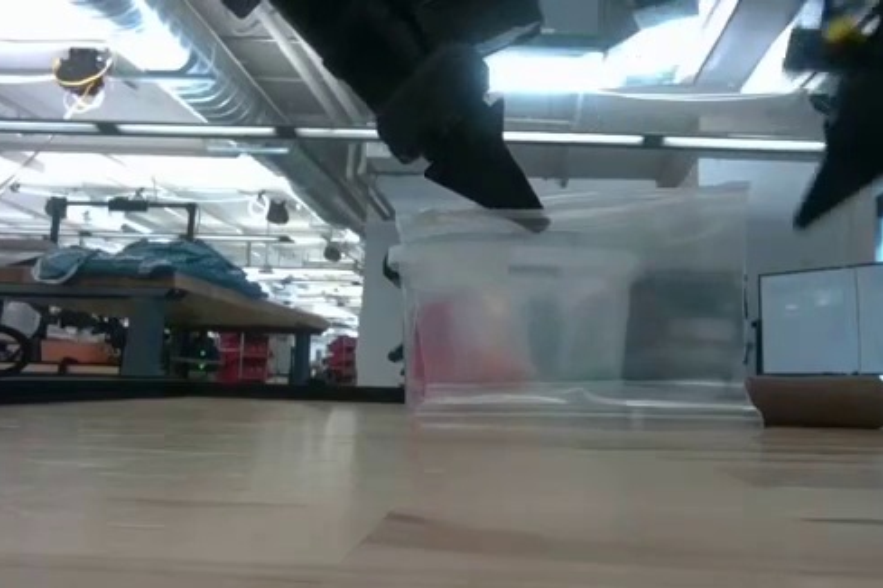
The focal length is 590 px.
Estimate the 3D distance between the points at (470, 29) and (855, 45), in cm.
27.8
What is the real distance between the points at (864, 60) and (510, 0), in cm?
24.0
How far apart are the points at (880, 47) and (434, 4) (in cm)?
28.3
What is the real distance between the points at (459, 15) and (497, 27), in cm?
3.5
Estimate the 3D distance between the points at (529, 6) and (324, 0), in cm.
10.5
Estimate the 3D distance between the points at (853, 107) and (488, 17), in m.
0.211
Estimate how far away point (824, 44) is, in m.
0.376
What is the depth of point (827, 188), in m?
0.396
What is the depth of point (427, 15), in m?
0.301
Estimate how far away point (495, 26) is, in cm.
32.4
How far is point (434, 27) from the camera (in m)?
0.302
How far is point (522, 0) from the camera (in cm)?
30.6
